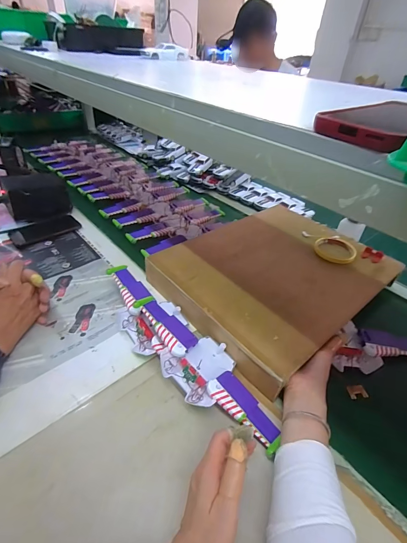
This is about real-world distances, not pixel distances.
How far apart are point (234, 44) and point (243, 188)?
0.82 metres

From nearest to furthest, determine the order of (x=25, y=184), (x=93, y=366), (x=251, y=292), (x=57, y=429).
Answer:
(x=57, y=429), (x=93, y=366), (x=251, y=292), (x=25, y=184)

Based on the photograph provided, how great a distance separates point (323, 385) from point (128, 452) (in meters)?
0.28

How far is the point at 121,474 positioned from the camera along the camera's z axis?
13.93 inches

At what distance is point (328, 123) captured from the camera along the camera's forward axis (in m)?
0.24

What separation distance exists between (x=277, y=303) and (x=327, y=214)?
633mm

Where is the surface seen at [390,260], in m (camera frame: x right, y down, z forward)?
(0.406, -0.024, 0.628)

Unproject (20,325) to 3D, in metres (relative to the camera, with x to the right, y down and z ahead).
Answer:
(-0.304, 0.089, 0.479)

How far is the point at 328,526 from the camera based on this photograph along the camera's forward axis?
0.27 metres

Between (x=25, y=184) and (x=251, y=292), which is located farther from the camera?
(x=25, y=184)

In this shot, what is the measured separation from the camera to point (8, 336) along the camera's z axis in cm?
45.9

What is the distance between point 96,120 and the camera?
1542 millimetres

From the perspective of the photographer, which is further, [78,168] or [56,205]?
[78,168]

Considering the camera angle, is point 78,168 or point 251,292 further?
point 78,168

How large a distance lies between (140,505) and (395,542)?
0.926ft

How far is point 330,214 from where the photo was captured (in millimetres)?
996

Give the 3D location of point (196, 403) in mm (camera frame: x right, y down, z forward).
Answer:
(-9, 184, 402)

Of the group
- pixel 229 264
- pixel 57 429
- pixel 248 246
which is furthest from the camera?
pixel 248 246

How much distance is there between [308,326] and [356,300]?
5.20 inches

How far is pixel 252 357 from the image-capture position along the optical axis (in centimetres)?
42.8

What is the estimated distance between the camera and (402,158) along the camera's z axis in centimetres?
16.3

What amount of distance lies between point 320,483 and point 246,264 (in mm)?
371

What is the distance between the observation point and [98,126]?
1.52 metres
